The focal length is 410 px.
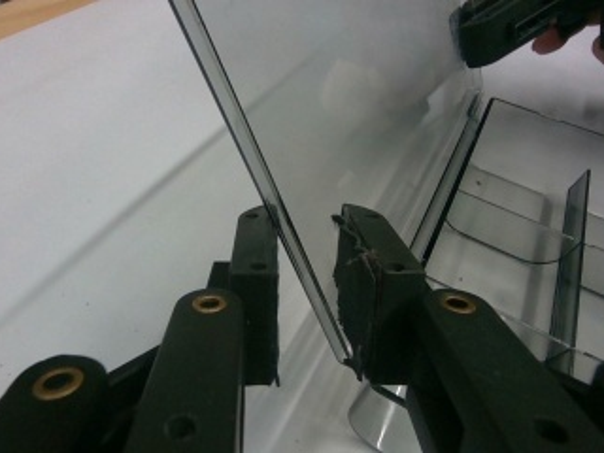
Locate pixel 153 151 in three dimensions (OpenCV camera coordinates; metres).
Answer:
(-0.086, -0.043, 0.232)

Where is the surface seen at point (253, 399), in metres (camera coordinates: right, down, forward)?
(-0.018, 0.064, 0.151)

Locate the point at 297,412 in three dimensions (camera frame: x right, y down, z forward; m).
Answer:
(-0.002, 0.068, 0.151)

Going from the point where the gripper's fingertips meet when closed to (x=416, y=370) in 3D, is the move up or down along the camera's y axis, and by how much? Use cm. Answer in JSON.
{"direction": "down", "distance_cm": 1.9}

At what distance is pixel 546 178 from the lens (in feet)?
0.80

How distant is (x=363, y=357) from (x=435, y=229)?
0.08 metres

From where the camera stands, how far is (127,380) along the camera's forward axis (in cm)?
6.3

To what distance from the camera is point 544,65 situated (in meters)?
0.36

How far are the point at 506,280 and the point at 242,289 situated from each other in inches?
6.54

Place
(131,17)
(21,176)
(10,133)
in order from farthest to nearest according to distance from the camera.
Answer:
(131,17) → (10,133) → (21,176)

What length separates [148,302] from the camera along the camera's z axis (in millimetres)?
170

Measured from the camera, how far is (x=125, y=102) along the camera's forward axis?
10.18 inches

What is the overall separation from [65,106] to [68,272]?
13.1 centimetres

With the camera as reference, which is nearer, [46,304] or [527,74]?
[46,304]

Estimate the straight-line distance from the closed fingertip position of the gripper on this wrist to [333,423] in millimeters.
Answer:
74

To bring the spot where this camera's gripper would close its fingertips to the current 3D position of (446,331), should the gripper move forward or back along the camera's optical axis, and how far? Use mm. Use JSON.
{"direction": "back", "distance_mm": 46}

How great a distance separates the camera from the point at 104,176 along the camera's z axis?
21.4 cm

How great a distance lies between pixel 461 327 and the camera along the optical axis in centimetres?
6.9

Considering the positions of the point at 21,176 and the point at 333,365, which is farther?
the point at 21,176

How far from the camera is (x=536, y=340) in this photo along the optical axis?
0.573ft

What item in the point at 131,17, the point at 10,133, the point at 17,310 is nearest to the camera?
the point at 17,310

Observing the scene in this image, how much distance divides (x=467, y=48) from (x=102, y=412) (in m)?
0.24

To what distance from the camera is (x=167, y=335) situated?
64mm

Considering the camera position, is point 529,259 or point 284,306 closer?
point 284,306

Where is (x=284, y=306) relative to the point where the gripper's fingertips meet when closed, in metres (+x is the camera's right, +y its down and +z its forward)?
(-0.009, 0.027, 0.064)

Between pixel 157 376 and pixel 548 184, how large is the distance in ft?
0.83

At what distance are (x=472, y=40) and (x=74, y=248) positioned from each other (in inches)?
8.86
